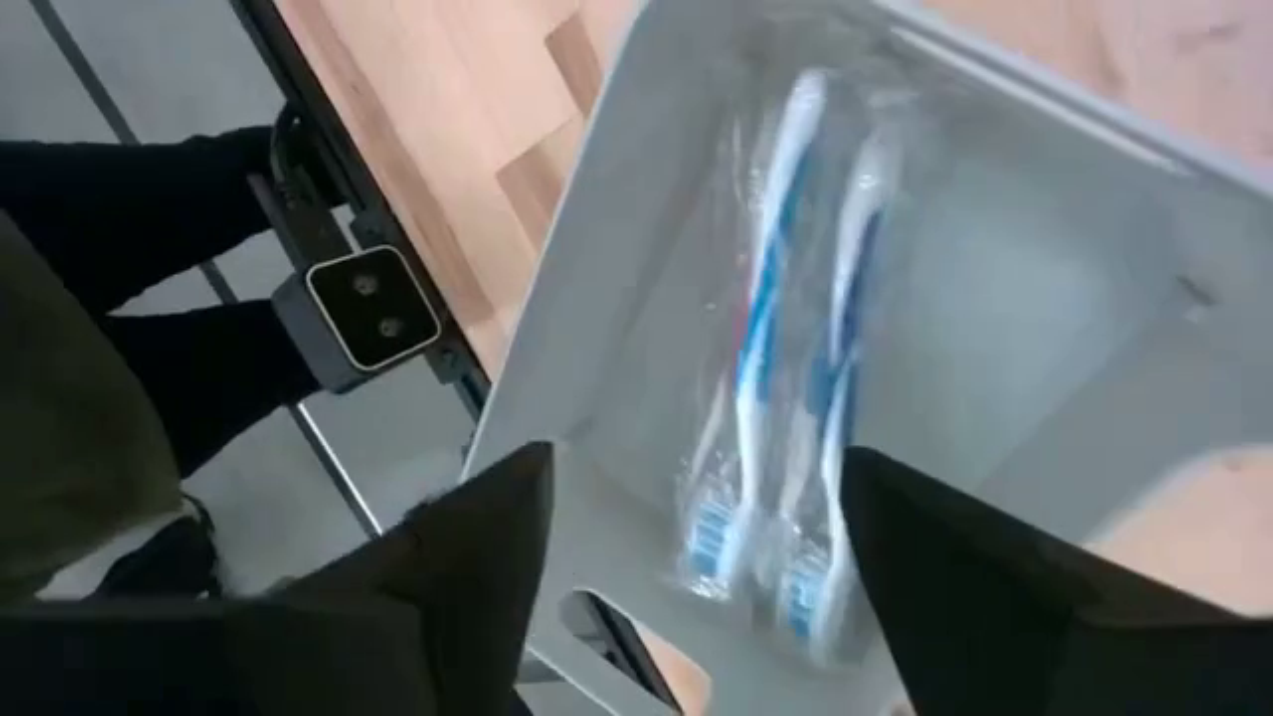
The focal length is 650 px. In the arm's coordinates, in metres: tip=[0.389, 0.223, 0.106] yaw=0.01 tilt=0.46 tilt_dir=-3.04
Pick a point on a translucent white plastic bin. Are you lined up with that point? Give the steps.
Translucent white plastic bin: at (1071, 370)
Going straight down, the gripper lands at: (828, 300)
Offset right in the image: about 0.068 m
Offset up in the image: about -0.014 m
Image right, in the arm's axes = (cos(yaw), sin(yaw)) = (cos(0.01), sin(0.01)) = (1.000, 0.010)
Image up, in the arm's axes = (-sin(yaw), cos(yaw)) = (-0.010, 1.000)
Move = offset right * image right + offset up * image up = 0.068 * (1.000, 0.010) + (-0.014) * (-0.010, 1.000) = (0.068, -0.013) m
Goal = tip + move = (0.389, 0.223) + (0.068, -0.013) = (0.457, 0.210) m
Distance to move = sqrt(0.068^2 + (-0.013)^2) = 0.069 m
Lined up (within 0.02 m)? 0.069 >= 0.02, so no
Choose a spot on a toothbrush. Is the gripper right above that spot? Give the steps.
Toothbrush: at (820, 573)
Going straight down, the gripper lands at: (828, 300)
Offset right in the image: about 0.008 m
Offset up in the image: about -0.108 m
Image right, in the arm's axes = (cos(yaw), sin(yaw)) = (cos(0.01), sin(0.01)) = (1.000, 0.010)
Image up, in the arm's axes = (-sin(yaw), cos(yaw)) = (-0.010, 1.000)
Move = offset right * image right + offset up * image up = 0.008 * (1.000, 0.010) + (-0.108) * (-0.010, 1.000) = (0.009, -0.108) m
Goal = tip + move = (0.389, 0.223) + (0.009, -0.108) = (0.398, 0.115) m
Distance to move = sqrt(0.009^2 + (-0.108)^2) = 0.108 m
Lined up (within 0.02 m)? 0.108 >= 0.02, so no
